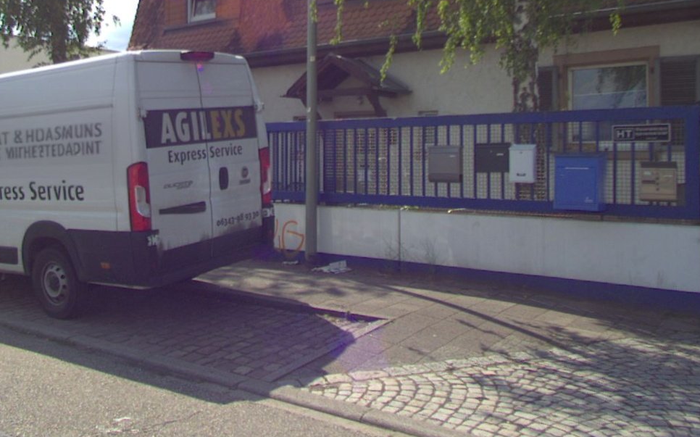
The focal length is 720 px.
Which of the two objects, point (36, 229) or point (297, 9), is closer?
point (36, 229)

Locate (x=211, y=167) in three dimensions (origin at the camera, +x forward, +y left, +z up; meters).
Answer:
(6.96, 1.35, 0.48)

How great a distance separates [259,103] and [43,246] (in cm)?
271

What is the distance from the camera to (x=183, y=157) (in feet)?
21.8

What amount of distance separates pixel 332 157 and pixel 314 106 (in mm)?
773

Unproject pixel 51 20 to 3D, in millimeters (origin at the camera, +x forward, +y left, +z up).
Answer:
(12980, 5726, 3675)

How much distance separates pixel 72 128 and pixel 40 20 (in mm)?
7318

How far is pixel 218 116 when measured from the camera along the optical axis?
23.2ft

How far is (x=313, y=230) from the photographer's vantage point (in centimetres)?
940

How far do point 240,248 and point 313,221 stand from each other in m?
2.06

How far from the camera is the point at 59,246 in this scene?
716 cm

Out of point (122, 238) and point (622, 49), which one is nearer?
point (122, 238)

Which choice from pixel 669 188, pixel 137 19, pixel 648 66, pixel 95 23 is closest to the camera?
pixel 669 188

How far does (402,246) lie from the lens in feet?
29.7

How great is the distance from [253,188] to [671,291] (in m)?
4.10

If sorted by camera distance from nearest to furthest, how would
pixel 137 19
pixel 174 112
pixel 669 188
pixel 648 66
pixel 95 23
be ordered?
pixel 174 112, pixel 669 188, pixel 648 66, pixel 95 23, pixel 137 19

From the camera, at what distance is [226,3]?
16009mm

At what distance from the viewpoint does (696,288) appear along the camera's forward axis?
7457 millimetres

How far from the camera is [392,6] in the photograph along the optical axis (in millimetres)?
13785

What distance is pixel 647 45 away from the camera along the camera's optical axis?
11715mm

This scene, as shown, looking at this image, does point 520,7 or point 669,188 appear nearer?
point 669,188

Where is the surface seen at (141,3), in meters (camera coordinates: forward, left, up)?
(17.80, 5.37, 5.40)

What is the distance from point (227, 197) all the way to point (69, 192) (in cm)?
158
